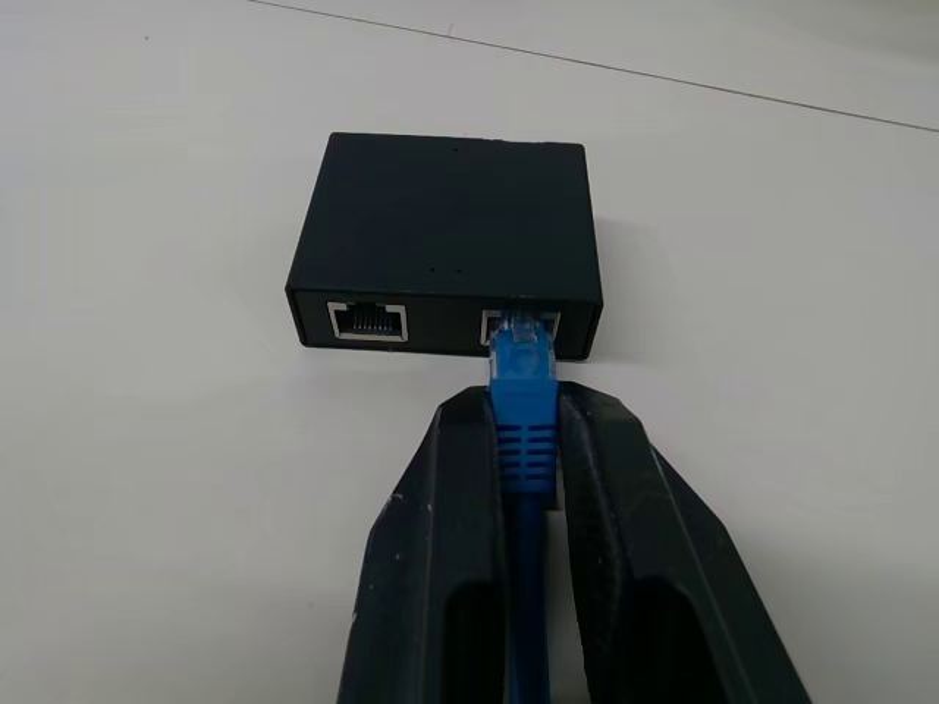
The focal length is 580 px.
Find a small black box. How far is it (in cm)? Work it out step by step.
Location: (439, 219)
Opposite edges: (299, 237), (597, 254)
Size in pixels = √((597 − 299)² + (254 − 237)²) = 298 px
Real size ≈ 5.5 cm
Distance from the camera = focal length × real size / size in pixels = 580 × 5.5 / 298 = 10.7 cm
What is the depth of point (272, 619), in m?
0.09
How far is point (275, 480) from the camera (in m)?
0.10
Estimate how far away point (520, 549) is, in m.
0.08
